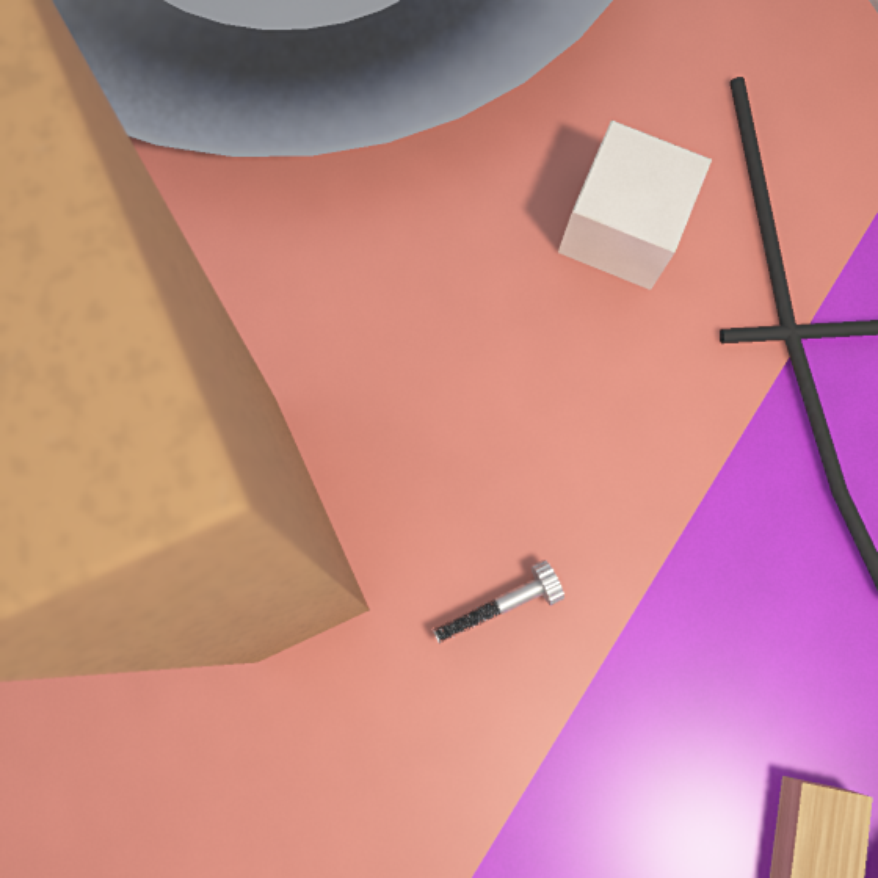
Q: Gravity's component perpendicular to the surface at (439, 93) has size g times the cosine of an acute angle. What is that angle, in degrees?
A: 23
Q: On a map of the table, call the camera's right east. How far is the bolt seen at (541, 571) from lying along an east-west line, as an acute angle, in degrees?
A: 26
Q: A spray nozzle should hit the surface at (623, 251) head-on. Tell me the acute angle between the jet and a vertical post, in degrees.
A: 90
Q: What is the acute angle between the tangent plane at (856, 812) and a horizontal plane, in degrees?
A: 0
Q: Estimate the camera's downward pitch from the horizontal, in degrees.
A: 78
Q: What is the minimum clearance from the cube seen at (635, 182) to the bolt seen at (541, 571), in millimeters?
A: 87
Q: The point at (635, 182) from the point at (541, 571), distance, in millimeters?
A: 109
